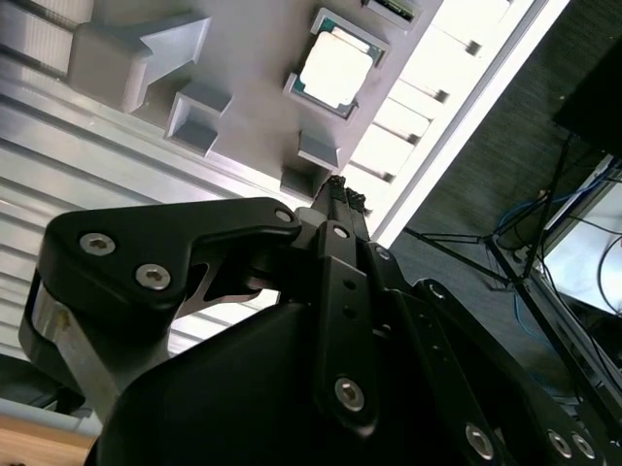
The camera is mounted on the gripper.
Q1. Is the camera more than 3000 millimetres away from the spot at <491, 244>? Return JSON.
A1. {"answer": false}

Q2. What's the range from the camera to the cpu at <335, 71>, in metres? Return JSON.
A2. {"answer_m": 0.274}

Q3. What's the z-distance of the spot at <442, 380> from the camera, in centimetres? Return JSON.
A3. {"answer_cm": 7.6}

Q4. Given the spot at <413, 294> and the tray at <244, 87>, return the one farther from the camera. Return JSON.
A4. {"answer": "tray at <244, 87>"}

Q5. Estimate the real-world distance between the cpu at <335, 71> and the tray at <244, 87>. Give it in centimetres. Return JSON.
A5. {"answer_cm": 7.3}

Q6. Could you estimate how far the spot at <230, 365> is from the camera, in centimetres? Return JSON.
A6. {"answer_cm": 6.6}

